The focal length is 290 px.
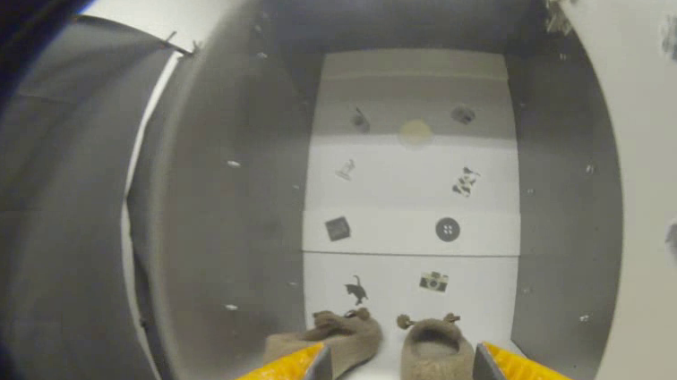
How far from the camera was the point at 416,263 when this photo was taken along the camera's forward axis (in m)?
0.409

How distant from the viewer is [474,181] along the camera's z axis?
1.371 feet

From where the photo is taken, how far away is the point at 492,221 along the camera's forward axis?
39.5 centimetres

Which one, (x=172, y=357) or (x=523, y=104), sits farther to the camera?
(x=523, y=104)

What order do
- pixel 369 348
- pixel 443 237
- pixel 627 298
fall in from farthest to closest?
pixel 443 237 > pixel 369 348 > pixel 627 298

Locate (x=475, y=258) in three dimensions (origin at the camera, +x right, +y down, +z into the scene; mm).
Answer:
(202, 114, 388)

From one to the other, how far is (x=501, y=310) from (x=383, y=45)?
1.907 ft

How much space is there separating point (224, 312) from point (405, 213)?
299 millimetres

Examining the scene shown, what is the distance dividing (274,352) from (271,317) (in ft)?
0.376

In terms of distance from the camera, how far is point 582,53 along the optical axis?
179mm

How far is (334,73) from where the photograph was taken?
1.737ft

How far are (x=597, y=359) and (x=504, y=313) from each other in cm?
24.7

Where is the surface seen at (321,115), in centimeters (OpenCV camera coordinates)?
(-3.4, -15.2, 51.0)

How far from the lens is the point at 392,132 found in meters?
0.471

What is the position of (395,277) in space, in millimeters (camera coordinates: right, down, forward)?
(83, 149, 412)

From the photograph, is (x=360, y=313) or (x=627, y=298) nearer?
(x=627, y=298)

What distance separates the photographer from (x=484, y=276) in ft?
1.238

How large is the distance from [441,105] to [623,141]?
0.347 metres

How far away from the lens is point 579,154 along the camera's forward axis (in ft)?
0.700

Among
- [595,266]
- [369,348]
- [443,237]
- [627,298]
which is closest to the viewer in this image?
[627,298]

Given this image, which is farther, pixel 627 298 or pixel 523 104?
pixel 523 104

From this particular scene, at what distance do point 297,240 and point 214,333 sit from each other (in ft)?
0.766

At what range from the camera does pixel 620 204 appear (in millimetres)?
143
